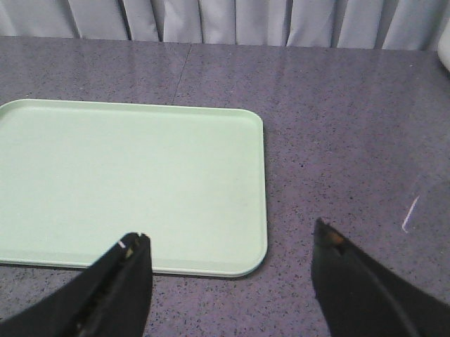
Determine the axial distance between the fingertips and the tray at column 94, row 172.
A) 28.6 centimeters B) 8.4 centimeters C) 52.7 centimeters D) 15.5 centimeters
A)
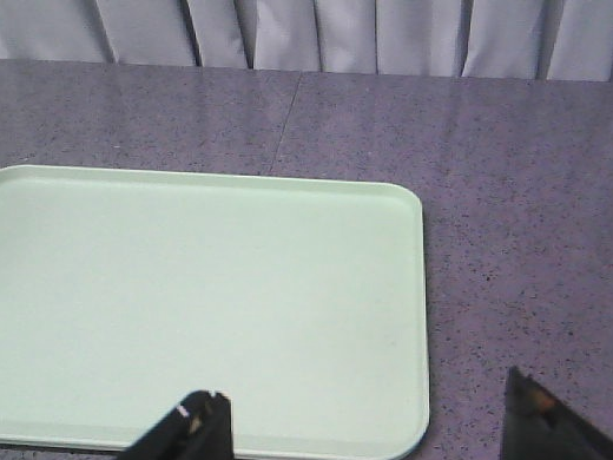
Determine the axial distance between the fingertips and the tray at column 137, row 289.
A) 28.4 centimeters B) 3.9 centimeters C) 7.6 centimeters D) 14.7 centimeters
A)
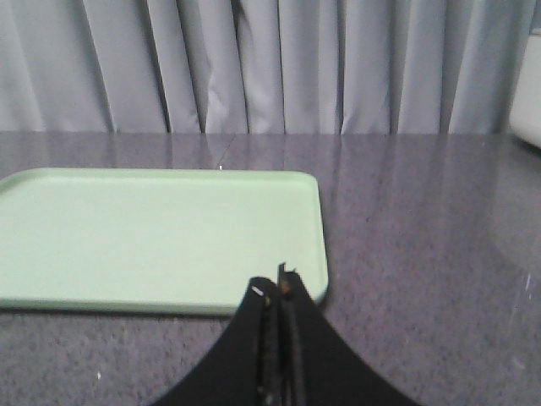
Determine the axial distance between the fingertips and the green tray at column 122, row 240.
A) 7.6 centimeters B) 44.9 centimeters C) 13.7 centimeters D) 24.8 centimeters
D)
